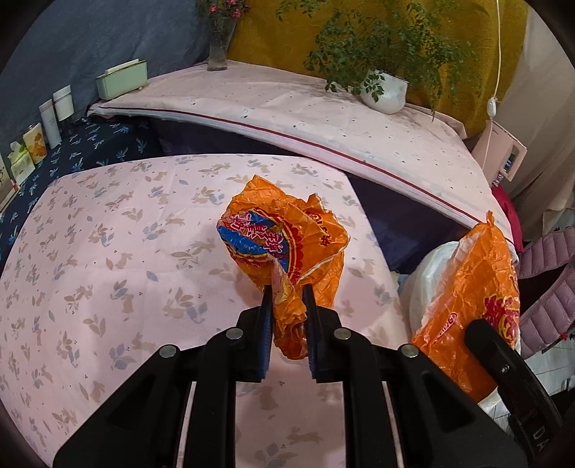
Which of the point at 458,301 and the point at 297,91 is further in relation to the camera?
the point at 297,91

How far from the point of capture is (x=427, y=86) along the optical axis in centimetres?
41.2

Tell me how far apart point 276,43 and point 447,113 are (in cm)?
83.5

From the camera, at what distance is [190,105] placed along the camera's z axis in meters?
0.406

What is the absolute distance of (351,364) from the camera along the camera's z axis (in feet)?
0.198

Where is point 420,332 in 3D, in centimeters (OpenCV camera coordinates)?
(7.4, 5.5, 9.9)

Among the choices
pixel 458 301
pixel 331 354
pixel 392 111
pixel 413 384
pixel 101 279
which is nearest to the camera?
pixel 413 384

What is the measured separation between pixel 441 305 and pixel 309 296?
7.8 cm

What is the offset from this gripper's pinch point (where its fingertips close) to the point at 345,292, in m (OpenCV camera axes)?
(0.060, 0.027, 0.090)

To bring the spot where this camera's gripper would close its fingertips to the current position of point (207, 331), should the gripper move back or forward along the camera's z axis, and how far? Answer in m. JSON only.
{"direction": "forward", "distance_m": 0.047}

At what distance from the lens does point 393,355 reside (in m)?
0.067

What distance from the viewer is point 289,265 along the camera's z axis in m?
0.119

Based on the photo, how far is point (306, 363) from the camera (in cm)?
17.0

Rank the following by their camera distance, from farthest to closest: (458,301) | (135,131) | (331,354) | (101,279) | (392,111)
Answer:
(392,111), (135,131), (101,279), (458,301), (331,354)

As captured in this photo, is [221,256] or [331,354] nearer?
[331,354]

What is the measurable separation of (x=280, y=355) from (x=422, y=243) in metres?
0.610

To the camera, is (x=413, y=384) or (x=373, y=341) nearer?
(x=413, y=384)

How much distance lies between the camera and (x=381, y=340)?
188mm

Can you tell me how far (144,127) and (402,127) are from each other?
0.802m

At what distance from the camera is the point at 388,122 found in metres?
0.537

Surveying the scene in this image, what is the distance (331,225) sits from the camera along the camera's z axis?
131 millimetres

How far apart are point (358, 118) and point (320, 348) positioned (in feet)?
1.872

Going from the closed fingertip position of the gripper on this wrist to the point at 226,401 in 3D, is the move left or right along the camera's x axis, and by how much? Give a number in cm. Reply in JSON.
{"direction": "left", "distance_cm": 1.7}

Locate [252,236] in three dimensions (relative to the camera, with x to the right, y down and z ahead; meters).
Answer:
(-0.020, 0.002, 0.124)

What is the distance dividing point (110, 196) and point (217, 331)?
0.273m

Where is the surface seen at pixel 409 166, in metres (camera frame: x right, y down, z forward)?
(0.232, -0.130, 0.366)

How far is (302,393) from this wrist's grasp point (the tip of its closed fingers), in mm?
104
